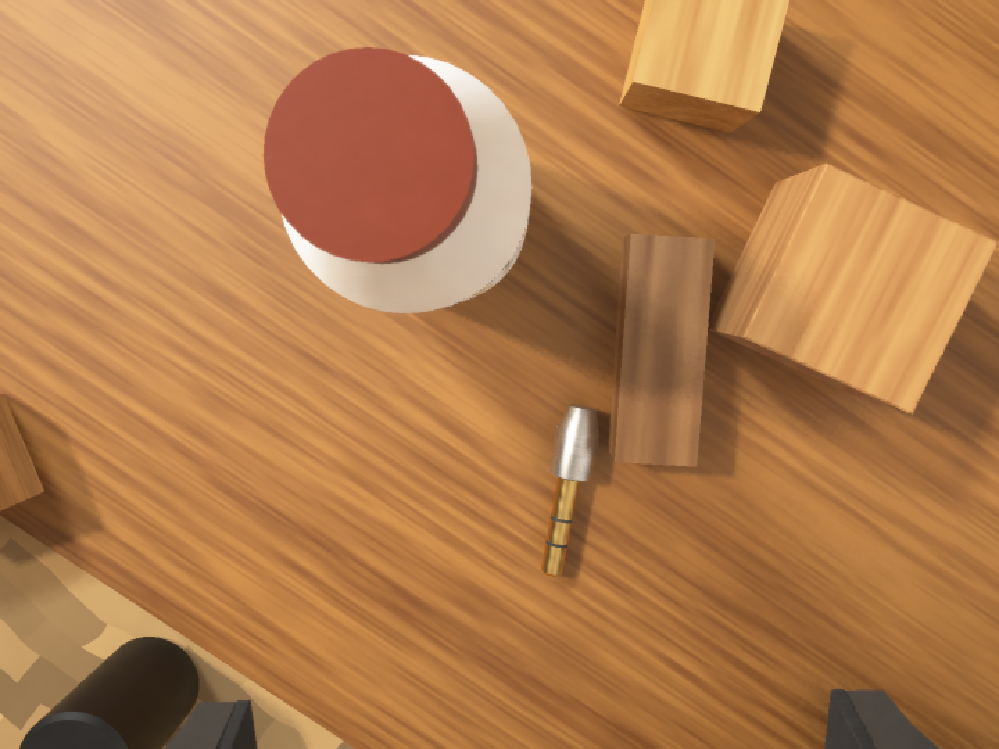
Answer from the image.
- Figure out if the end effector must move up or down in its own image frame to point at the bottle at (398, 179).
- Up
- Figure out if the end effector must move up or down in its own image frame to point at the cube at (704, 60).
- Up
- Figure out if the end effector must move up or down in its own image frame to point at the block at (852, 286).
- Up
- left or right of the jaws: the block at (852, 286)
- Right
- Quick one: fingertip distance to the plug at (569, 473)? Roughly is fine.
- 6 inches
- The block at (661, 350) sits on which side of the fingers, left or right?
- Right
